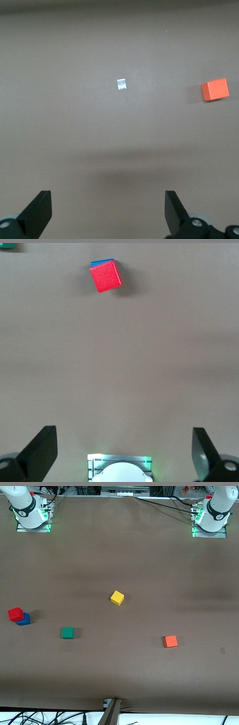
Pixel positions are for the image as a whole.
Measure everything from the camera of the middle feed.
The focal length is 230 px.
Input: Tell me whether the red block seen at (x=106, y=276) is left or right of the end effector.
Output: left
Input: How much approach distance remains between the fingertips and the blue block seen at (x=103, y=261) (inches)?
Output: approximately 13.4 inches
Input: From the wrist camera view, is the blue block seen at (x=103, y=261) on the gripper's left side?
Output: yes
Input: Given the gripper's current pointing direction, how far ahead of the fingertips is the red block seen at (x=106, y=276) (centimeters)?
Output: approximately 31.9 centimeters
